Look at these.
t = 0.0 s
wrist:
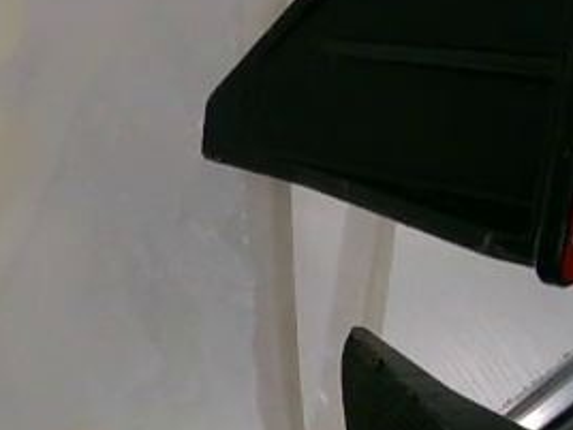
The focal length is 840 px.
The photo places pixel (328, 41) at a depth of five inches.
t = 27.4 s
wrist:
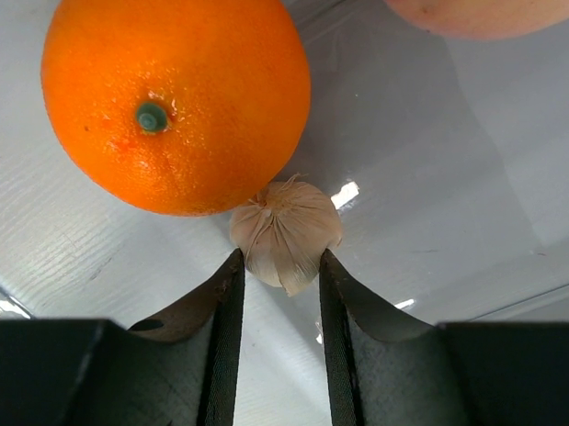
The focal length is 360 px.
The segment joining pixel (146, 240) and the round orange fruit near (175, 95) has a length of five inches.
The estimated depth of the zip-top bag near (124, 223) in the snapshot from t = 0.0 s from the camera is thirteen inches.
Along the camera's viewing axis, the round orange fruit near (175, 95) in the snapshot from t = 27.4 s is three inches out.
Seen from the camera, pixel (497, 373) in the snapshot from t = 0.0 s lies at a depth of fourteen inches.
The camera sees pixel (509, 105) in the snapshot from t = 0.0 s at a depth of four inches.
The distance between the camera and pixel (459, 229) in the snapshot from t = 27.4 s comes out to seven inches.
